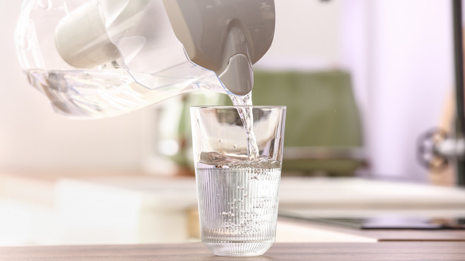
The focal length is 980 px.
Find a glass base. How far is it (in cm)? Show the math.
Pixel: (238, 248)
Opposite edges: (208, 248), (270, 246)
Apparent size = √((270 − 208)² + (248 − 246)²) = 62 px
True size ≈ 5.5 cm
Distance = focal length × true size ÷ apparent size = 980 × 5.5 ÷ 62 = 86.9 cm
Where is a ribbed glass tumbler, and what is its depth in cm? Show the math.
Pixel: (238, 176)
Opposite edges: (237, 106), (238, 255)
Apparent size = √((238 − 237)² + (255 − 106)²) = 149 px
True size ≈ 13.0 cm
Distance = focal length × true size ÷ apparent size = 980 × 13.0 ÷ 149 = 85.5 cm
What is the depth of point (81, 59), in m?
0.947
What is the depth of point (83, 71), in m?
0.976
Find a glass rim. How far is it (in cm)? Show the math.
Pixel: (238, 106)
Opposite edges: (189, 107), (286, 107)
Apparent size = 286 − 189 = 97 px
True size ≈ 8.3 cm
Distance = focal length × true size ÷ apparent size = 980 × 8.3 ÷ 97 = 83.9 cm
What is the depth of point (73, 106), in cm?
104.1
